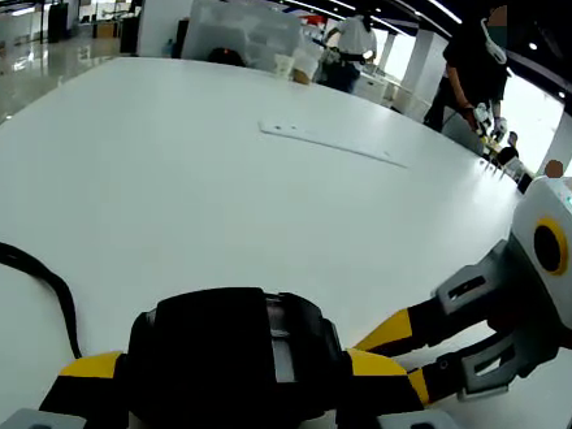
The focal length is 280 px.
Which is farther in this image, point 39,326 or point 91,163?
point 91,163

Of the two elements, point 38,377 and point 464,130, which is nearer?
point 38,377

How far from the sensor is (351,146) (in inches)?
19.99

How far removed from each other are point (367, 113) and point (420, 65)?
5396mm

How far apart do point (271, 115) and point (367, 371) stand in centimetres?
49.6

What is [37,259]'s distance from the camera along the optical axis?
0.14 meters

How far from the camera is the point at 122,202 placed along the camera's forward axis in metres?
0.22

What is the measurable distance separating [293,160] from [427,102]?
582.0cm

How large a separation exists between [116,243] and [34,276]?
0.241ft

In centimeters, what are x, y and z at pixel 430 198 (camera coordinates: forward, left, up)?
(45.2, -26.7, 3.2)

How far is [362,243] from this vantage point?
0.28 m

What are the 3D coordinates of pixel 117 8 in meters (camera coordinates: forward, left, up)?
(3.217, 2.803, 3.871)

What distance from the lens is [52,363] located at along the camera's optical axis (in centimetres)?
9.7

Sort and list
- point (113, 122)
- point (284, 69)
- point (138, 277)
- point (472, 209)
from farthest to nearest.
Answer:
point (284, 69), point (472, 209), point (113, 122), point (138, 277)

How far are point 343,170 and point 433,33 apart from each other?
611.9 cm

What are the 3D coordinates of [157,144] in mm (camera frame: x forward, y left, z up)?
(314, 160, 91)

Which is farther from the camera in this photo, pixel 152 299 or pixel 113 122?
pixel 113 122

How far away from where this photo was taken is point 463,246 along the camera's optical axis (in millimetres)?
361

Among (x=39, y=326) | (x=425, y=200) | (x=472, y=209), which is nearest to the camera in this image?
(x=39, y=326)

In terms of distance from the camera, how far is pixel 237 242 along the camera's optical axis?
0.746ft

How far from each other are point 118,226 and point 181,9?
4.80 m

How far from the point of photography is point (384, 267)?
0.860ft

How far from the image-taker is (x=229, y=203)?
0.864ft
